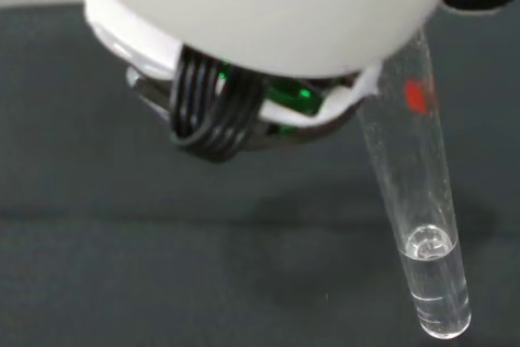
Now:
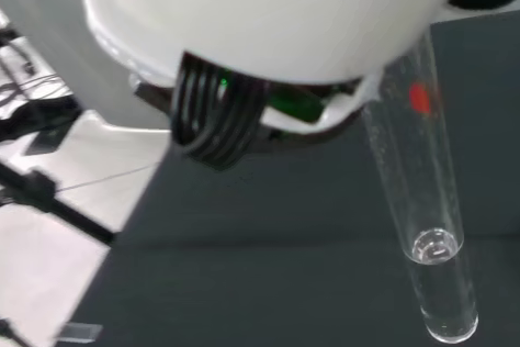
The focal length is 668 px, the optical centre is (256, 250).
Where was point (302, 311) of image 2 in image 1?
[9, 293]
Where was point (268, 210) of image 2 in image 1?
[1, 179]
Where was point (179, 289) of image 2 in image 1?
out of view
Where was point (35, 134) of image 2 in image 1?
out of view
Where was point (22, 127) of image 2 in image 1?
out of view
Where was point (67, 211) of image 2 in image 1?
out of view
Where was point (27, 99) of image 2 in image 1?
out of view
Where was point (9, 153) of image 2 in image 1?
out of view
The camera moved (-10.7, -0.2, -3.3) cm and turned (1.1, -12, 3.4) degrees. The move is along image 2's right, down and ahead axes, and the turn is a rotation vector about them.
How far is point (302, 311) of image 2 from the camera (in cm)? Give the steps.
In image 1: (9, 293)
Lens distortion: small
Corrected for the turn = (9, 293) rotated by (-1.1, 12, -3.4) degrees = (161, 313)
Shift in x = 161 − 302 = -141 px
Pixels from centre = 161 − 256 = -95 px
Depth = (focal length × move right − pixels from centre × move ahead) / shift = (668 × (-10.7) − (-95) × (-3.3)) / (-141) = (-7147.6 − 313.5) / (-141) = -7461.1 / (-141) = 52.9 cm
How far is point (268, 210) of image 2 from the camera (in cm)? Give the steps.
In image 1: (1, 179)
Lens distortion: small
Corrected for the turn = (1, 179) rotated by (-1.1, 12, -3.4) degrees = (149, 206)
Shift in x = 149 − 268 = -119 px
Pixels from centre = 149 − 256 = -107 px
Depth = (focal length × move right − pixels from centre × move ahead) / shift = (668 × (-10.7) − (-107) × (-3.3)) / (-119) = (-7147.6 − 353.1) / (-119) = -7500.7 / (-119) = 63.0 cm
